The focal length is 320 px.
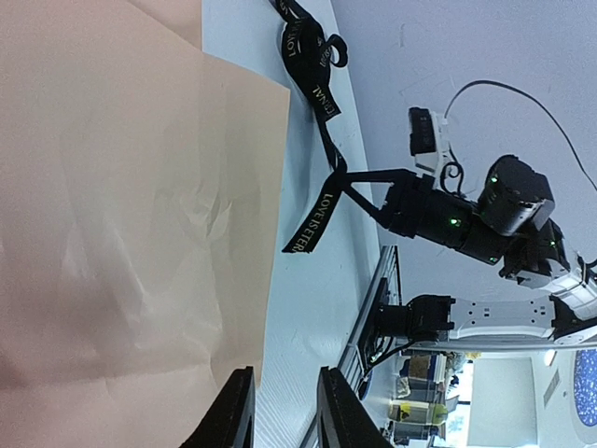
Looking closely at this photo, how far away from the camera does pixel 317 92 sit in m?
0.360

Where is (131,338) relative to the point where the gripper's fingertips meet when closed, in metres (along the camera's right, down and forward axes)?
(-0.060, -0.007, 0.009)

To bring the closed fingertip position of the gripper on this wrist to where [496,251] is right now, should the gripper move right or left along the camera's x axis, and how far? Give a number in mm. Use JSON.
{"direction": "right", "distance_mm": 220}

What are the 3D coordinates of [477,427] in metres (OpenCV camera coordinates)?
(2.825, 3.159, 3.516)

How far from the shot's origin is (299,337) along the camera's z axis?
338mm

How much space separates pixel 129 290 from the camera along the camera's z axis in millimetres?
104

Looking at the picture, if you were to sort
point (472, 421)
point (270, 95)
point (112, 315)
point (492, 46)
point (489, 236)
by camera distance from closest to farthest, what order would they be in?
point (112, 315) < point (270, 95) < point (489, 236) < point (492, 46) < point (472, 421)

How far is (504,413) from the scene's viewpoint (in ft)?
11.352

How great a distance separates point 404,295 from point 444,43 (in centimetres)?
58.0

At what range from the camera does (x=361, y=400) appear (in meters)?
0.513

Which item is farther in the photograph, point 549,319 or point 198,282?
point 549,319

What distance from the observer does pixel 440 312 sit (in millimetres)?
500

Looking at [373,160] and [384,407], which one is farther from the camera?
[384,407]

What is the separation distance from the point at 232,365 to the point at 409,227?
0.234m

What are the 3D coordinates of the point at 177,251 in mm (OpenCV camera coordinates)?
(-46, 13, 123)

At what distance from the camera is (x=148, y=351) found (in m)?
0.107

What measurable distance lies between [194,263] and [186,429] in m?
0.077

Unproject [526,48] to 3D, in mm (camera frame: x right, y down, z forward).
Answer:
(415, -299, 395)

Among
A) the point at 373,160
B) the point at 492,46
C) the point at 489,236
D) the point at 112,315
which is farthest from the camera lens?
the point at 373,160

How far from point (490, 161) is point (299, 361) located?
49.7 centimetres

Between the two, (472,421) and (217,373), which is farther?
(472,421)

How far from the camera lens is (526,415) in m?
3.262

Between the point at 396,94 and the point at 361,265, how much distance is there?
324 millimetres

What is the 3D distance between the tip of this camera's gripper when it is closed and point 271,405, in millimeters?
233

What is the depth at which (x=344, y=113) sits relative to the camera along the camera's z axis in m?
0.491

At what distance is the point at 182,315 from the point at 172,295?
0.034 feet

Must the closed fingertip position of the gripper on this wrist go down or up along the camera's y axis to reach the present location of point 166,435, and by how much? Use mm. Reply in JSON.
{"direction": "down", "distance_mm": 41}
